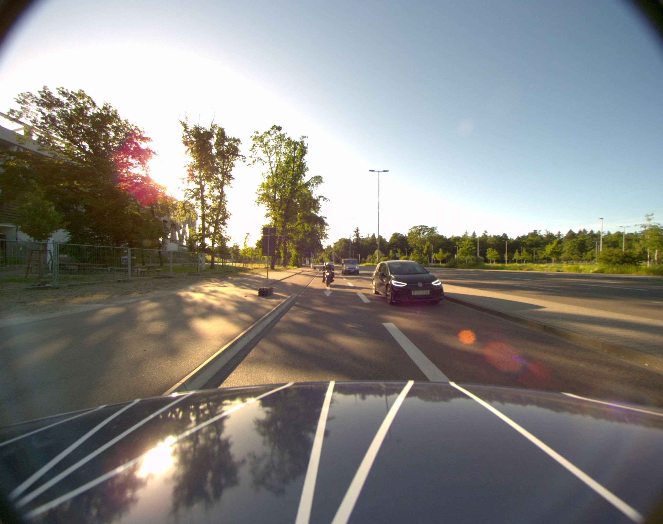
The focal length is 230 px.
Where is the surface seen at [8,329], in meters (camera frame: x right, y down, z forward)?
(-7.06, 1.42, 5.07)

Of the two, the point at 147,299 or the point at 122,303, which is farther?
the point at 147,299

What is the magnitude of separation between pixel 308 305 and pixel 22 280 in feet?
56.5

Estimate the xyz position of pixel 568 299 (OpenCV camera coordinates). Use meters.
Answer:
(8.96, 1.34, 8.84)

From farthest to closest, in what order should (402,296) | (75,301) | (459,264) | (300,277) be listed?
(459,264), (300,277), (75,301), (402,296)

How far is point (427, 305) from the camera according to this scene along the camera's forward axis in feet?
27.6

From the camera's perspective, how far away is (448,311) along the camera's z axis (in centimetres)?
742

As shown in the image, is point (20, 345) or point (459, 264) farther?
point (459, 264)

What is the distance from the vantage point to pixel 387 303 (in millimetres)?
8467

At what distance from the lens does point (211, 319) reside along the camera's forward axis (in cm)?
625

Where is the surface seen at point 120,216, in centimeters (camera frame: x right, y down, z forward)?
(-2191, -502, 2407)

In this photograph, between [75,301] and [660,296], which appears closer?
[75,301]

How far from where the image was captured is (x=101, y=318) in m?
6.13

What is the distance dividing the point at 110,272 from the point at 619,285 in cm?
3733

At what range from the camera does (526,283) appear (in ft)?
48.9

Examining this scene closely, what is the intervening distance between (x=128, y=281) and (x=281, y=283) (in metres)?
9.52

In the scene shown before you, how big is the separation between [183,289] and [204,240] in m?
19.1

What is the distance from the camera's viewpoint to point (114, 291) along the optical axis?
426 inches

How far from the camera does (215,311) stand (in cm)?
735

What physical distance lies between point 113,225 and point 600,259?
157ft

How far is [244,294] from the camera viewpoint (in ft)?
37.1

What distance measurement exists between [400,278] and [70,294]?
1300 cm

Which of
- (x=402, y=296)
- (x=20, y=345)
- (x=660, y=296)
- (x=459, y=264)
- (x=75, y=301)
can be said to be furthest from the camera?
(x=459, y=264)
